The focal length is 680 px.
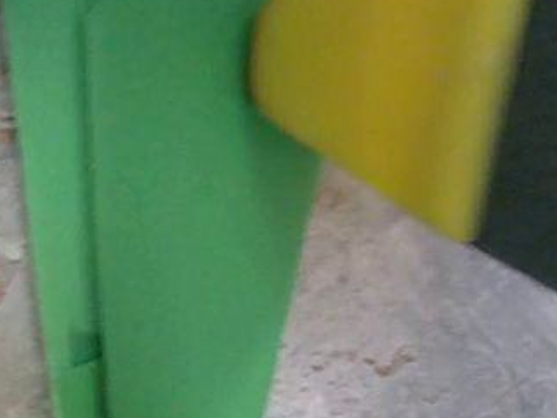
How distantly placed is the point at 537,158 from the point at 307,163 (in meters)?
0.04

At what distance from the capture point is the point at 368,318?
130 mm

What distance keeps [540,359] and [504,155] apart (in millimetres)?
128

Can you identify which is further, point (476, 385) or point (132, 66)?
point (476, 385)

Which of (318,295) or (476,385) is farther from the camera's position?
(476,385)

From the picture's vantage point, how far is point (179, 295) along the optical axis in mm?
97

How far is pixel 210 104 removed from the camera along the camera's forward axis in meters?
0.10

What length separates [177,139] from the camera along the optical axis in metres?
0.09

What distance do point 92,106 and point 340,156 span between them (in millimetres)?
32

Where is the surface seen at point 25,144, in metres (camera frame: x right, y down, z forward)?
(-0.030, -0.008, 0.079)

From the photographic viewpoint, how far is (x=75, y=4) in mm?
82

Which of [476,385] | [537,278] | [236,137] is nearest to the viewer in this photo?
[537,278]

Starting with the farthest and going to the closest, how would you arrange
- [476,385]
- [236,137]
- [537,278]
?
1. [476,385]
2. [236,137]
3. [537,278]

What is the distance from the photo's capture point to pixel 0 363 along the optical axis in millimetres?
79

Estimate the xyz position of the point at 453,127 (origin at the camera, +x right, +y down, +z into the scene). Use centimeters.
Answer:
(1.8, -0.8, 7.6)

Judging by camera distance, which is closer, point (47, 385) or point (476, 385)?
point (47, 385)

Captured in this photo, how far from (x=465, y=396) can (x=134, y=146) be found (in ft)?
0.35

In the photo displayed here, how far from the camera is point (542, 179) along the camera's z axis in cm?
7.4

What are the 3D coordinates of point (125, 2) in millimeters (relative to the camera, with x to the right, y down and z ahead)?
(-19, -26, 87)

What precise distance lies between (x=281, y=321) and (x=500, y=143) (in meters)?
0.05

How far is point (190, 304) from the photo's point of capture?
9.9 cm

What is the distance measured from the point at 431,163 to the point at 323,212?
41 millimetres

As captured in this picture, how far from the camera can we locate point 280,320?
0.11 metres
